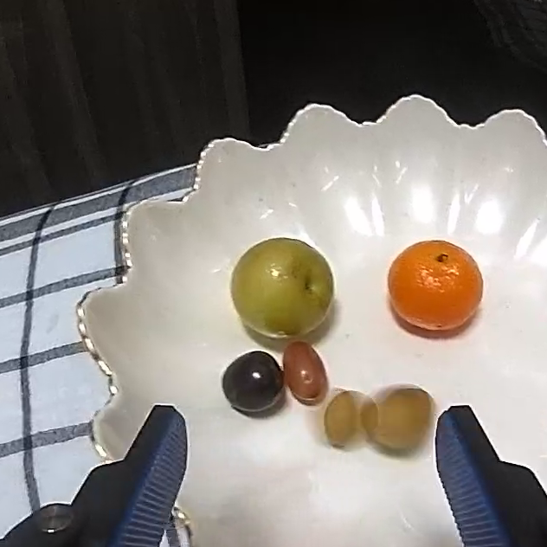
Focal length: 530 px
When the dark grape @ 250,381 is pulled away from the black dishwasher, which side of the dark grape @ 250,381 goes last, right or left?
right

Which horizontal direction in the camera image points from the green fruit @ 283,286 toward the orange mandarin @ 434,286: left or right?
right

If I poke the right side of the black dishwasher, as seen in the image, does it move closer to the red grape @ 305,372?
yes

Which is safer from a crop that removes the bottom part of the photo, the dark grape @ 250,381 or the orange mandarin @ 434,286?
the orange mandarin

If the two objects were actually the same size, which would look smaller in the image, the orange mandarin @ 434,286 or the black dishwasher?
the black dishwasher

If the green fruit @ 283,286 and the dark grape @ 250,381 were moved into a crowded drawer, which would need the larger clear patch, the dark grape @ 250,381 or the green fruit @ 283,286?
the green fruit

